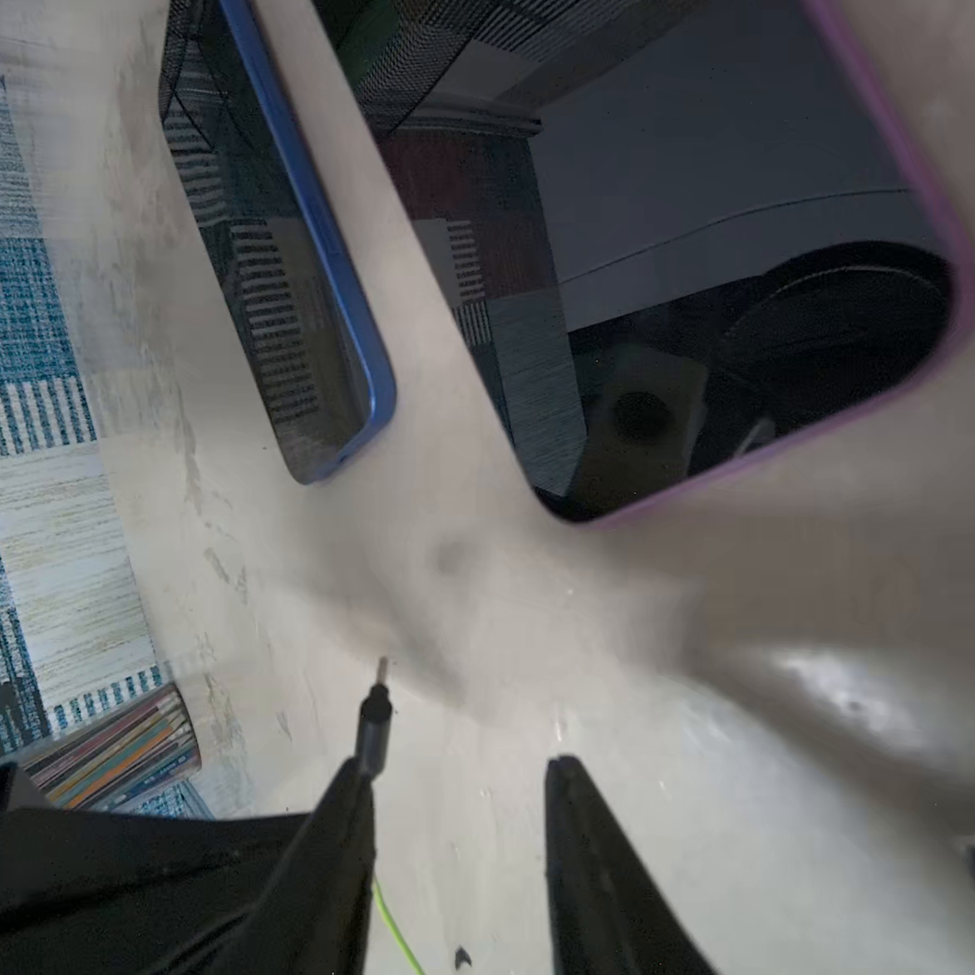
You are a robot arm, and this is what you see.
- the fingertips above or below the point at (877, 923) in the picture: Above.
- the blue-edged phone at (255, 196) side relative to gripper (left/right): Left.
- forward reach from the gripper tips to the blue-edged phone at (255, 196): 13.3 cm.
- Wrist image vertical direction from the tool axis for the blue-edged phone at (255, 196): Up.
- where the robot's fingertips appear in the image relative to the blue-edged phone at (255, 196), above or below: Below.
